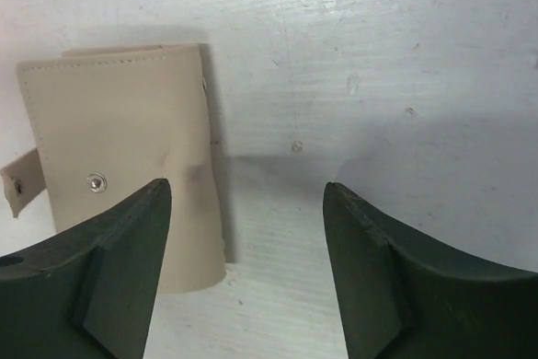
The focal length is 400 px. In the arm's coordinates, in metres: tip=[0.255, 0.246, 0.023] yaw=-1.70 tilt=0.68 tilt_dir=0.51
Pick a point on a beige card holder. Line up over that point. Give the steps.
Beige card holder: at (114, 99)
Spot straight below the gripper: (265, 170)
Error right in the image ≈ -0.054 m
Error up in the image ≈ 0.030 m
Image right, in the arm's axes = (cos(yaw), sin(yaw)) = (cos(-1.70), sin(-1.70)) = (-0.129, -0.992)
Image up, in the arm's axes = (-sin(yaw), cos(yaw)) = (0.992, -0.129)
Move = error right · image right + error up · image up = -0.054 · (-0.129, -0.992) + 0.030 · (0.992, -0.129) = (0.037, 0.050) m
New position = tip + move = (0.255, 0.246) + (0.037, 0.050) = (0.292, 0.296) m
Length of the move = √(0.037² + 0.050²) = 0.062 m
Already lined up (within 0.02 m)? 0.062 ≥ 0.02, so no
